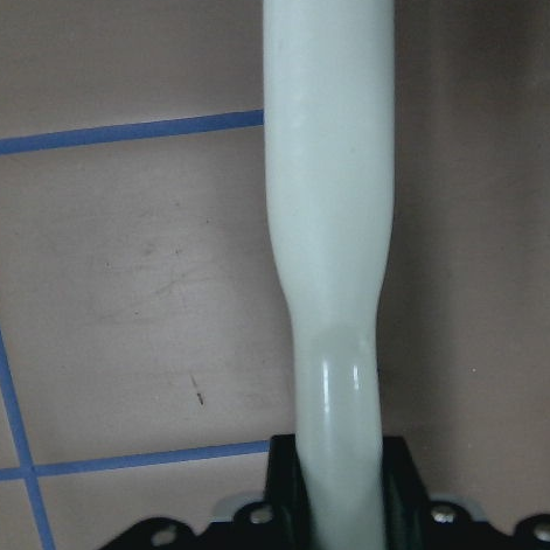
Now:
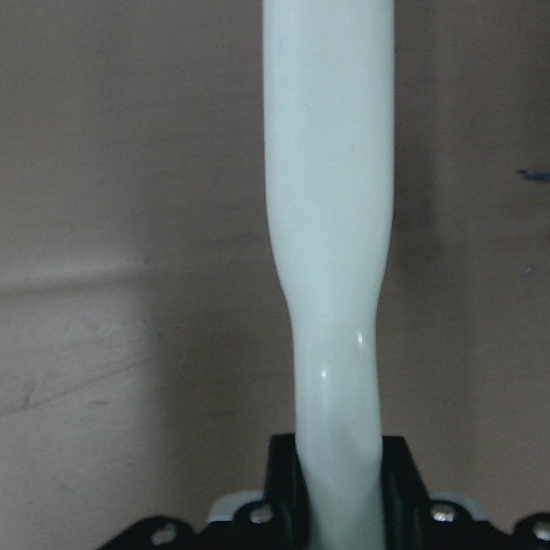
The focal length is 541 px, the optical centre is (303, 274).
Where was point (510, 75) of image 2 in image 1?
out of view
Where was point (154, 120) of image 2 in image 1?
out of view
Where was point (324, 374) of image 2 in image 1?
moved
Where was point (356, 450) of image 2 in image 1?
moved
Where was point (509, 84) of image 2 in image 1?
out of view
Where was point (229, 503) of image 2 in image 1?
on the gripper
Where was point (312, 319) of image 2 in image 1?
moved
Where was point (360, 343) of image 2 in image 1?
moved
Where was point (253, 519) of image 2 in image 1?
on the gripper
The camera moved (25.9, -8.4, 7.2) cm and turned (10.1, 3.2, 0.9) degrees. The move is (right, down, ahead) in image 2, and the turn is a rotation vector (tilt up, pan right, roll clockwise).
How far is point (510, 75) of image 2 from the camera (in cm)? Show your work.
Match in image 1: out of view, so can't triangulate
Depth ~ 32.0 cm
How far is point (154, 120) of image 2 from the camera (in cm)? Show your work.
Match in image 1: out of view, so can't triangulate
Depth ~ 30.4 cm
